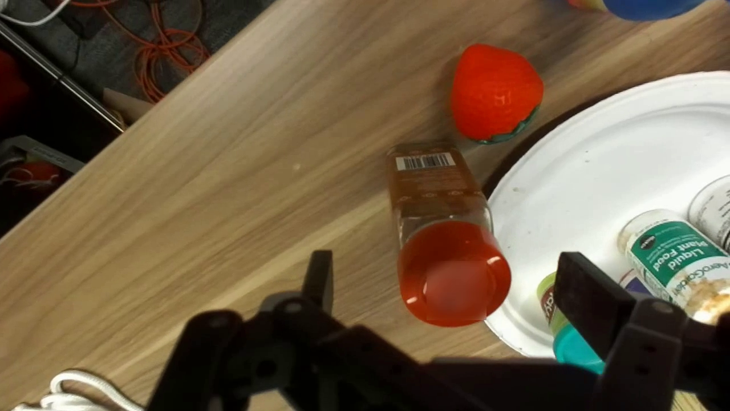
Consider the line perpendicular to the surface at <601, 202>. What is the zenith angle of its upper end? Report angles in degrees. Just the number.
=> 2
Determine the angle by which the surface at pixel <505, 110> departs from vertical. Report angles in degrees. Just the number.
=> 89
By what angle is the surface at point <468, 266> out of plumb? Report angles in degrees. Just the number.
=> 87
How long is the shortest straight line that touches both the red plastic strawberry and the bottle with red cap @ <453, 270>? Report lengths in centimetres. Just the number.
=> 1.1
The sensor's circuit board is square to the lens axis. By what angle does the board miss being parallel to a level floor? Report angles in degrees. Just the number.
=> 29
